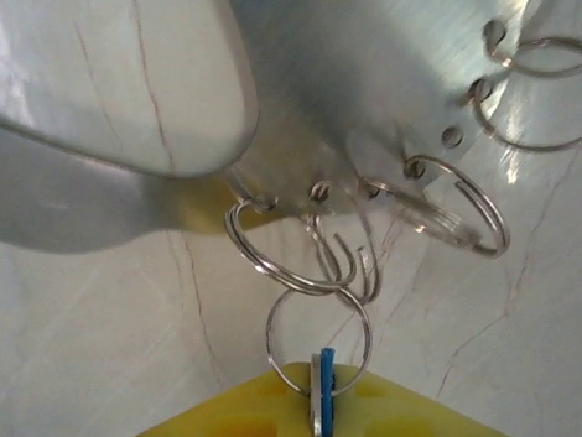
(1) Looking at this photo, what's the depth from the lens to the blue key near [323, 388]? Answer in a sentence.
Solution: The blue key near [323, 388] is at a depth of 7.3 cm.
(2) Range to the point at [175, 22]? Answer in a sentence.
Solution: In this image, the depth of the point at [175, 22] is roughly 7.6 cm.
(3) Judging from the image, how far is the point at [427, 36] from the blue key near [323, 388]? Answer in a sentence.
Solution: The real-world distance between the point at [427, 36] and the blue key near [323, 388] is approximately 6.0 cm.
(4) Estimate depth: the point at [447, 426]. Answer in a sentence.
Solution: The point at [447, 426] sits 6.7 cm from the camera.
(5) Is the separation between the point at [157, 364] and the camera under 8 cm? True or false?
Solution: False
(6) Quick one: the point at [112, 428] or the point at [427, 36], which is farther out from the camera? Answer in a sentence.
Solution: Comparing how far the point at [427, 36] and the point at [112, 428] are from the camera, the farther is the point at [112, 428].
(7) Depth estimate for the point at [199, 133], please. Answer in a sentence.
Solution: The estimated depth of the point at [199, 133] from the camera is 8.5 cm.
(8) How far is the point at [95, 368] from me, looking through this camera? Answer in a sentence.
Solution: The point at [95, 368] is at a depth of 10.4 cm.
